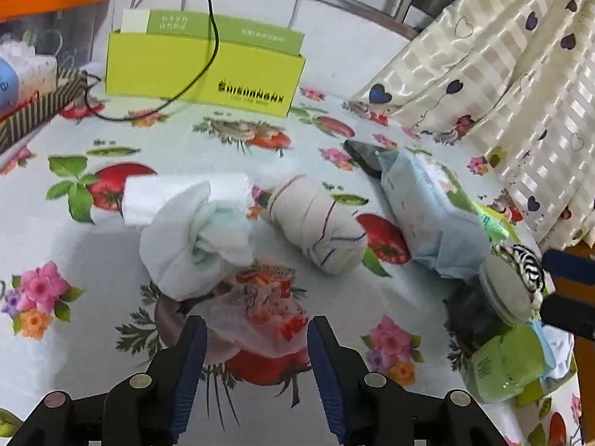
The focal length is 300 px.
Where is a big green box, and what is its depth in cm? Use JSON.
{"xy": [152, 61], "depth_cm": 31.7}
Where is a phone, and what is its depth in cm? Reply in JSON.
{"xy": [362, 154], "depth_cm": 36.1}
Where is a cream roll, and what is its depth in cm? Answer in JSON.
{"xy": [319, 229], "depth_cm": 19.7}
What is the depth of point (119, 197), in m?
0.222
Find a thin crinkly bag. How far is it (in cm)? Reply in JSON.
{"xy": [266, 315], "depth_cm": 18.2}
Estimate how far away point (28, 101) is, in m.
0.278
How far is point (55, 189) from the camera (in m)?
0.209
